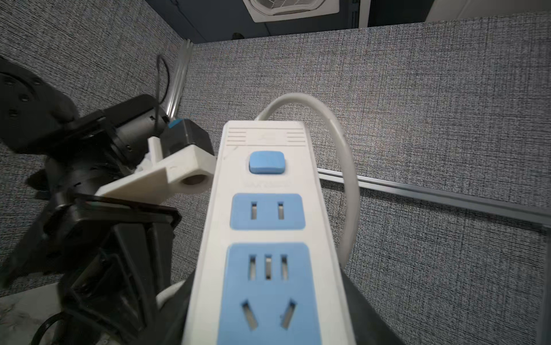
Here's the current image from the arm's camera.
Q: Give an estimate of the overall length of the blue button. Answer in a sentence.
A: The true length of the blue button, not its pixel size, is 1.9 centimetres.
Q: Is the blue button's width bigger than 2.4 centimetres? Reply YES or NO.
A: NO
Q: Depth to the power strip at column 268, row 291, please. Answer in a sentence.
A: The estimated depth of the power strip at column 268, row 291 from the camera is 7.3 centimetres.
